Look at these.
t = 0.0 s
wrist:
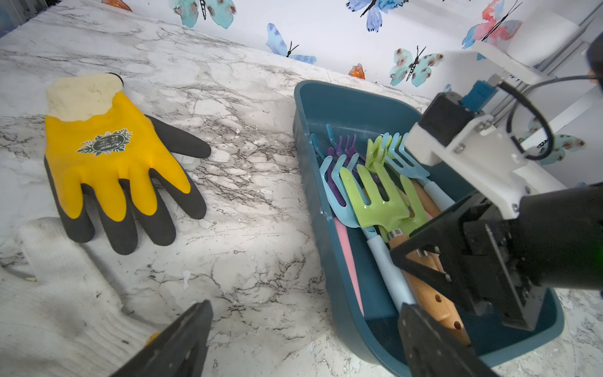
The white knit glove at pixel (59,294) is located 18.8 cm from the end effector's fingertips.
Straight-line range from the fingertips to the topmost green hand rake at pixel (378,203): 19.9 cm.
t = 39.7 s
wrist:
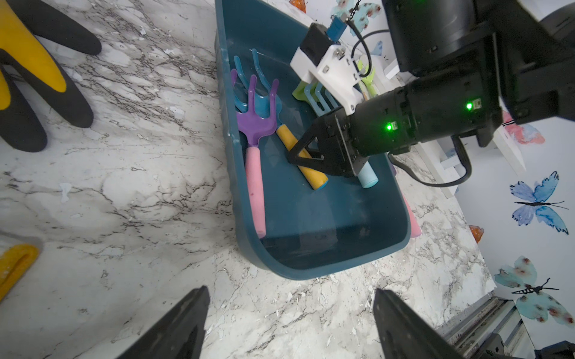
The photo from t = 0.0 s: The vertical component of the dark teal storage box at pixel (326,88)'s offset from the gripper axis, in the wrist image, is 7.5 cm up.
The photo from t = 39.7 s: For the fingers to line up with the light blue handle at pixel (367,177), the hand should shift 11.8 cm to the right.
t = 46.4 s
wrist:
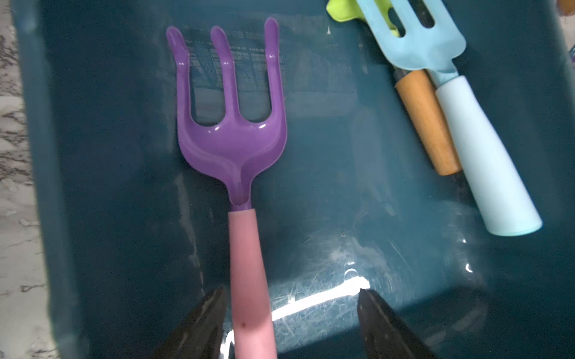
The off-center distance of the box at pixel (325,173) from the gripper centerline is 2.7 cm to the right.
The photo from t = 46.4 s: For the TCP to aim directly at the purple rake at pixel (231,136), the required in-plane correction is 3.9 cm to the left and 5.4 cm up.
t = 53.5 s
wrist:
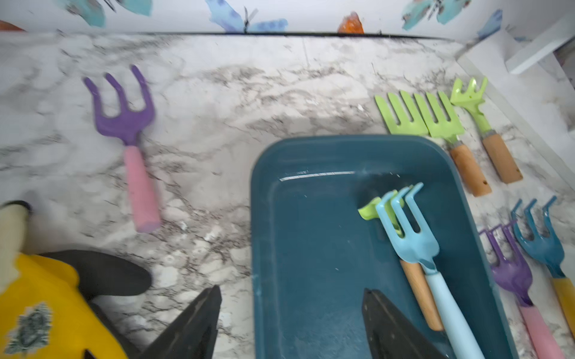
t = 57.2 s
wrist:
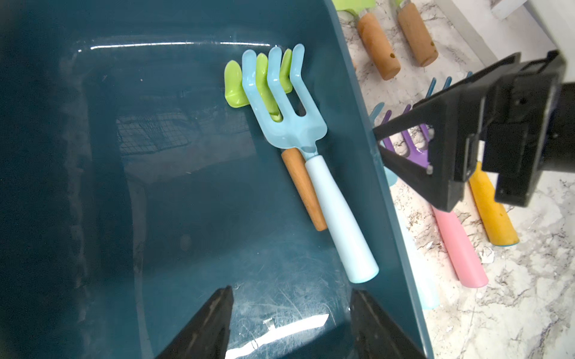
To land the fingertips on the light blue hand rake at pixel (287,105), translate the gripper 0.3 cm to the left, 6.3 cm up and 14.0 cm forward.
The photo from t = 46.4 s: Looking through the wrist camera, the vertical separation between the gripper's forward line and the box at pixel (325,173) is 2.5 cm up.
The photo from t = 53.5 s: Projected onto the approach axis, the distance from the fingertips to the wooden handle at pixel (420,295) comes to 10.1 cm.
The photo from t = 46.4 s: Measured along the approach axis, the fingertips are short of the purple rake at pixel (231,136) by 7.0 cm.
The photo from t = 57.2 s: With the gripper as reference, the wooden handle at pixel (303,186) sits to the right.
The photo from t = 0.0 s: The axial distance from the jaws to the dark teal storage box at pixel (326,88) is 30.6 cm.
